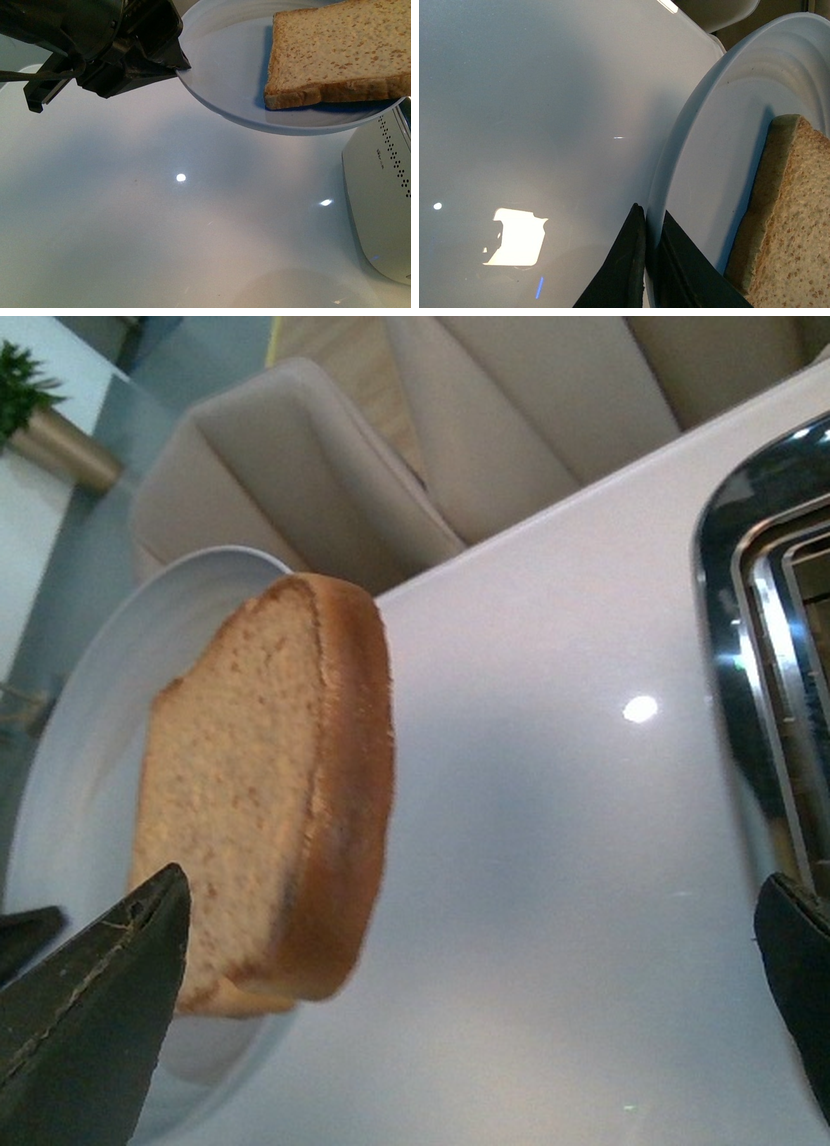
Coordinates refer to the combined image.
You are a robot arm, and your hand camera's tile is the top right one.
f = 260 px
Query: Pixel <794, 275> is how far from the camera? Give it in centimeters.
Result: About 13.5 cm.
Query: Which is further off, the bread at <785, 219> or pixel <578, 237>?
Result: Pixel <578, 237>.
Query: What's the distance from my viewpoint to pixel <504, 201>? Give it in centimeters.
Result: About 31.5 cm.
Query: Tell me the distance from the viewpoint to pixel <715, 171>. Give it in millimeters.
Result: About 128 mm.
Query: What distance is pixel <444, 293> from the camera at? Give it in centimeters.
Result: About 27.7 cm.
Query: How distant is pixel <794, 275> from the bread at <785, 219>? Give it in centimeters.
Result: About 3.2 cm.
